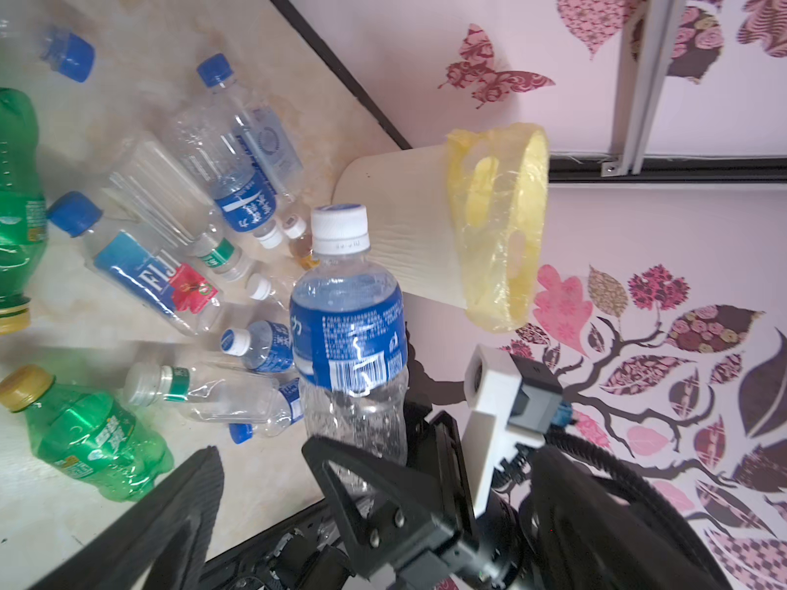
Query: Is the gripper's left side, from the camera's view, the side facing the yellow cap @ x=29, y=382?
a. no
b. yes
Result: b. yes
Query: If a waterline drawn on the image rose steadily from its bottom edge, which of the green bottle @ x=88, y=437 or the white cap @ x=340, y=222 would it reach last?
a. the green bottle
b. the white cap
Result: b. the white cap
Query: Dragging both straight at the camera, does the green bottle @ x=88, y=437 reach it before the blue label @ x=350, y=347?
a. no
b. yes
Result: a. no
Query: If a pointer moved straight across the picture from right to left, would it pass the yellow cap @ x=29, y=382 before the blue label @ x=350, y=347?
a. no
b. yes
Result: a. no
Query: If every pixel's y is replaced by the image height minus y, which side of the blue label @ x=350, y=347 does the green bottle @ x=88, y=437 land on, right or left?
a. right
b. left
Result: b. left
